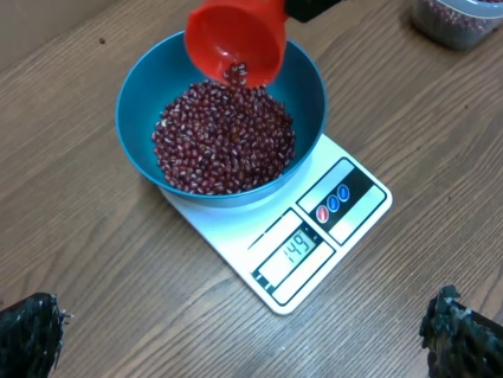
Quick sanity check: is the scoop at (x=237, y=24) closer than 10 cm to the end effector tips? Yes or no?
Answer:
no
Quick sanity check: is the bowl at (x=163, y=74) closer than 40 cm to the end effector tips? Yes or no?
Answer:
yes
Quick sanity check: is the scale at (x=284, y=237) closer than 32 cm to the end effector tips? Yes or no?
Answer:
yes
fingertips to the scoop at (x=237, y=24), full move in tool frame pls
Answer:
left by 0.6 cm, then up by 5.5 cm, then forward by 17.7 cm
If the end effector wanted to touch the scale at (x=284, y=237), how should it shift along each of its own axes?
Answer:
right by 3.2 cm, then down by 12.0 cm, then forward by 20.9 cm
